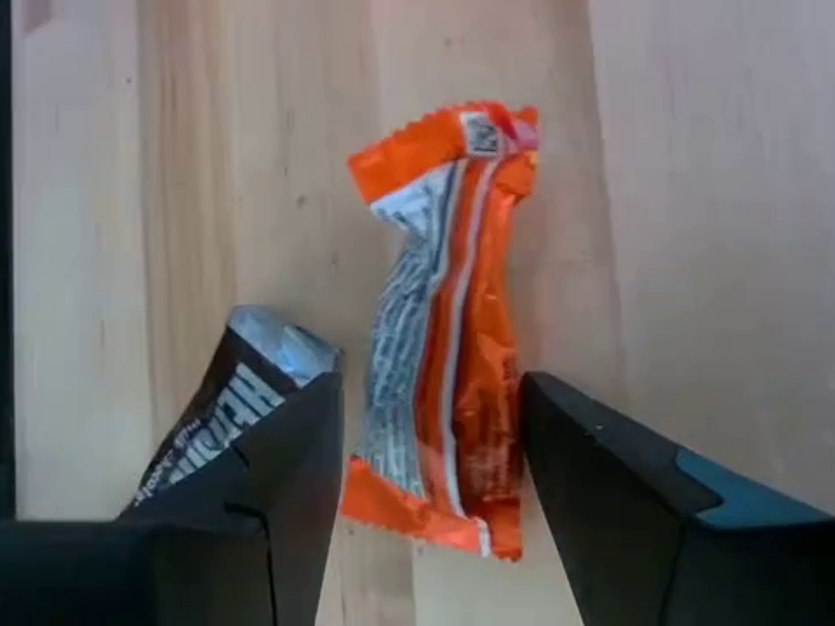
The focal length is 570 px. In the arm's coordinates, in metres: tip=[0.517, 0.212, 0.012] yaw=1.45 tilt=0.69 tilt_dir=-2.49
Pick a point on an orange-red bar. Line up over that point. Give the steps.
Orange-red bar: at (442, 409)
Spot straight below the gripper: (450, 405)
Error right in the image ≈ 0.004 m
Error up in the image ≈ -0.001 m
Image right, in the arm's axes = (cos(yaw), sin(yaw)) = (cos(1.45), sin(1.45)) = (0.121, 0.993)
Image up, in the arm's axes = (-sin(yaw), cos(yaw)) = (-0.993, 0.121)
Move = error right · image right + error up · image up = 0.004 · (0.121, 0.993) + (-0.001) · (-0.993, 0.121) = (0.001, 0.004) m
Target = tip + move = (0.517, 0.212) + (0.001, 0.004) = (0.518, 0.216) m
Length of the move = √(0.001² + 0.004²) = 0.004 m
Lined up before moving (within 0.02 m)? 0.004 < 0.02, so yes
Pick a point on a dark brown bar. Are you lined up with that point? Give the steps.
Dark brown bar: at (228, 418)
Spot straight below the gripper: (450, 405)
Error right in the image ≈ -0.052 m
Error up in the image ≈ -0.004 m
Image right, in the arm's axes = (cos(yaw), sin(yaw)) = (cos(1.45), sin(1.45)) = (0.121, 0.993)
Image up, in the arm's axes = (-sin(yaw), cos(yaw)) = (-0.993, 0.121)
Move = error right · image right + error up · image up = -0.052 · (0.121, 0.993) + (-0.004) · (-0.993, 0.121) = (-0.002, -0.052) m
Target = tip + move = (0.517, 0.212) + (-0.002, -0.052) = (0.515, 0.160) m
Length of the move = √((-0.002)² + (-0.052)²) = 0.052 m
Lined up (within 0.02 m)? 0.052 ≥ 0.02, so no
